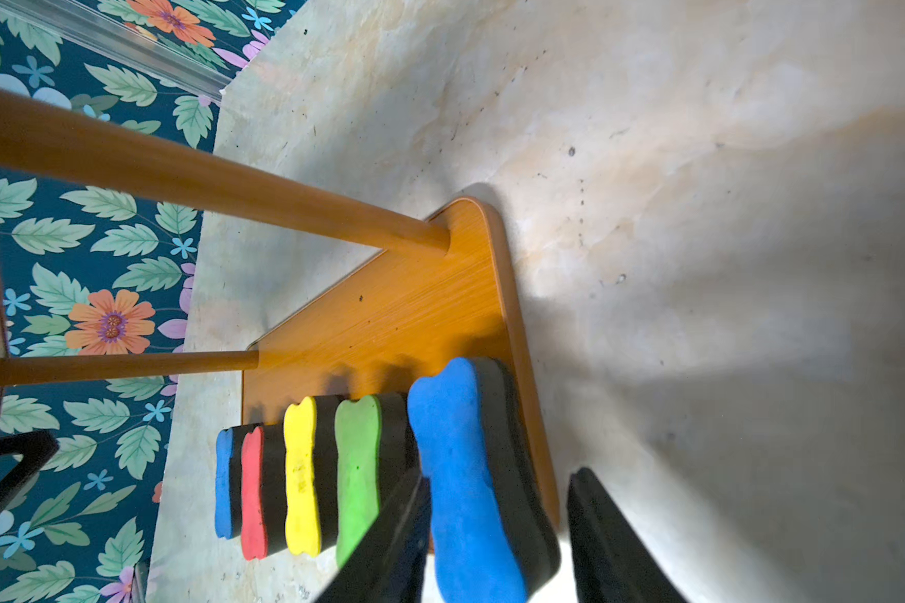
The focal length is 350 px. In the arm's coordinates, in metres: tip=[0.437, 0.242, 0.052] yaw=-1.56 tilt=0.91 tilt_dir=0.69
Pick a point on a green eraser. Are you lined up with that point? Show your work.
Green eraser: pixel (358, 470)
Spot straight below the gripper: (551, 460)
Offset right in the picture ≈ -0.081 m
Offset up in the picture ≈ -0.011 m
Picture right, in the arm's axes = (cos(yaw), sin(yaw)) = (cos(-1.56), sin(-1.56)) = (0.011, -1.000)
Picture up, in the arm's axes = (-sin(yaw), cos(yaw)) = (1.000, 0.011)
Move = offset right × picture right + offset up × picture up = -0.081 × (0.011, -1.000) + (-0.011) × (1.000, 0.011) = (-0.012, 0.081) m
Goal = tip + move = (0.437, 0.242) + (-0.012, 0.081) = (0.425, 0.323) m
Length of the move = √((-0.012)² + 0.081²) = 0.082 m
Lined up (within 0.02 m)? 0.082 ≥ 0.02, so no
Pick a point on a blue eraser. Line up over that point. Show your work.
Blue eraser: pixel (464, 470)
Spot straight below the gripper: (551, 460)
Offset right in the picture ≈ -0.015 m
Offset up in the picture ≈ 0.000 m
Picture right, in the arm's axes = (cos(yaw), sin(yaw)) = (cos(-1.56), sin(-1.56)) = (0.011, -1.000)
Picture up, in the arm's axes = (-sin(yaw), cos(yaw)) = (1.000, 0.011)
Move = offset right × picture right + offset up × picture up = -0.015 × (0.011, -1.000) + 0.000 × (1.000, 0.011) = (0.000, 0.015) m
Goal = tip + move = (0.437, 0.242) + (0.000, 0.015) = (0.437, 0.257) m
Length of the move = √(0.000² + 0.015²) = 0.015 m
Lined up before the move (within 0.02 m)? 0.015 < 0.02, so yes
